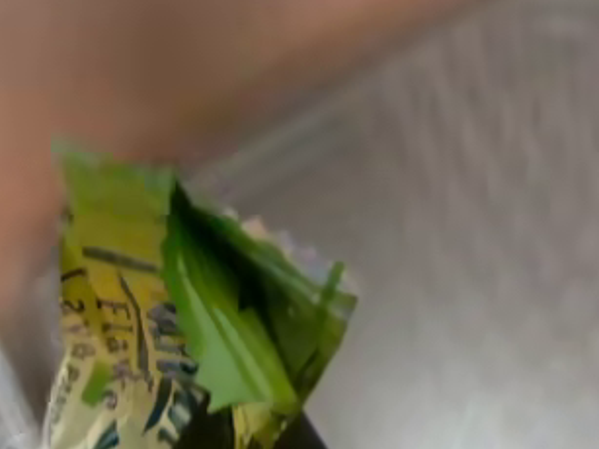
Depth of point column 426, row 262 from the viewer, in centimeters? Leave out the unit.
25.3

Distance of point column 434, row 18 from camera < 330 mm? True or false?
True

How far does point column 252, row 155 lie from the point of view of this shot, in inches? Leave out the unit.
10.0

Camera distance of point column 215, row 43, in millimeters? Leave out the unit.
259

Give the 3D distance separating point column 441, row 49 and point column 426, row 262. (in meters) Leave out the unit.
0.084

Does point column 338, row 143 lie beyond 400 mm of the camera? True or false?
False

